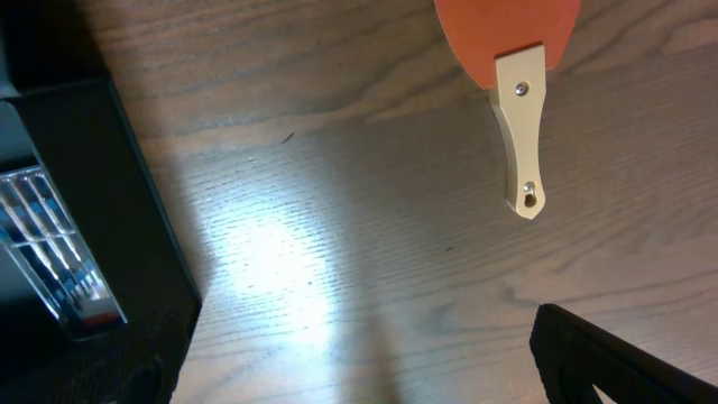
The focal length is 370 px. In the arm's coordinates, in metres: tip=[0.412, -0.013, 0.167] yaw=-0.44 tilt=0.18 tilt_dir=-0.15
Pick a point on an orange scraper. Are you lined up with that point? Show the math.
Orange scraper: at (507, 34)
Where the gripper would land: (314, 157)
Error right in the image ~ 0.124 m
Error up in the image ~ 0.083 m
Image right, in the arm's axes = (cos(yaw), sin(yaw)) = (cos(-0.44), sin(-0.44)) = (0.905, -0.426)
Image up, in the arm's axes = (-sin(yaw), cos(yaw)) = (0.426, 0.905)
Move = error right * image right + error up * image up = 0.124 * (0.905, -0.426) + 0.083 * (0.426, 0.905) = (0.148, 0.022) m
New position = tip + move = (0.412, -0.013) + (0.148, 0.022) = (0.560, 0.009) m
Distance to move = sqrt(0.148**2 + 0.022**2) = 0.150 m
Lined up (within 0.02 m)? 0.150 >= 0.02, so no
